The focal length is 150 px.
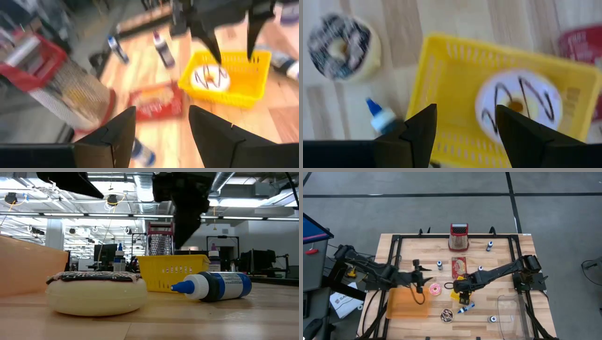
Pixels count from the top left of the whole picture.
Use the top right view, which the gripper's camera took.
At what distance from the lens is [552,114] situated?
0.137 metres

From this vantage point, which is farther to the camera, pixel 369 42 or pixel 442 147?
pixel 369 42

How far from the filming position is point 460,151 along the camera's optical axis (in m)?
0.149

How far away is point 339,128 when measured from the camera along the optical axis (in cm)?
21.0

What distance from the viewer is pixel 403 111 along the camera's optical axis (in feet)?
0.655

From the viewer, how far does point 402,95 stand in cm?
19.9

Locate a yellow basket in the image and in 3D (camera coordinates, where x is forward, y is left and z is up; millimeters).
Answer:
(442, 84), at (189, 12, 0)

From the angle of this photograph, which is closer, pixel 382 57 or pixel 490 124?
pixel 490 124

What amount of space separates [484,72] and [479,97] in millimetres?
38

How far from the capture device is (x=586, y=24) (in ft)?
0.573

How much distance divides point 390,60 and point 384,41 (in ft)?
0.088

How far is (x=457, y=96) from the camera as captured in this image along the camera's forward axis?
0.626ft

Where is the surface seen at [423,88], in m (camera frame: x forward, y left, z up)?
(0.145, 0.028, -0.004)

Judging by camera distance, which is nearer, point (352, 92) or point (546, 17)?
point (546, 17)

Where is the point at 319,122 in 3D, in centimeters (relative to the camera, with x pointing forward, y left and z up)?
(21.3, 18.9, -5.3)

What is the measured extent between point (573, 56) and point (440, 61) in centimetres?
14.6

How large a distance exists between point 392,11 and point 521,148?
21.0cm

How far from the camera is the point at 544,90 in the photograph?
13.8 centimetres
